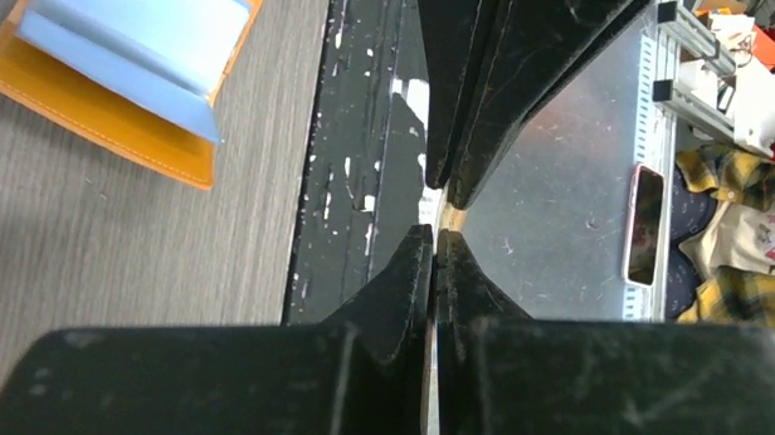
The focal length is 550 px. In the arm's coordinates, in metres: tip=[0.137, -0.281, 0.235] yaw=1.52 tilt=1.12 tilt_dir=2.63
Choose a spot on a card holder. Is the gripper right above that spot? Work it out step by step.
Card holder: pixel (108, 37)
Where the gripper would land: (171, 217)
Offset right in the picture ~ -0.039 m
Offset up in the picture ~ 0.095 m
Picture right, in the arm's axes = (cos(yaw), sin(yaw)) = (cos(1.52), sin(1.52)) = (0.051, 0.999)
Picture up, in the arm's axes = (-sin(yaw), cos(yaw)) = (-0.999, 0.051)
Move = offset right * picture right + offset up * picture up = -0.039 * (0.051, 0.999) + 0.095 * (-0.999, 0.051) = (-0.097, -0.034) m
New position = tip + move = (0.137, -0.281) + (-0.097, -0.034) = (0.040, -0.315) m
Length of the move = sqrt((-0.097)**2 + (-0.034)**2) = 0.103 m
Lined up (within 0.02 m)? 0.103 >= 0.02, so no
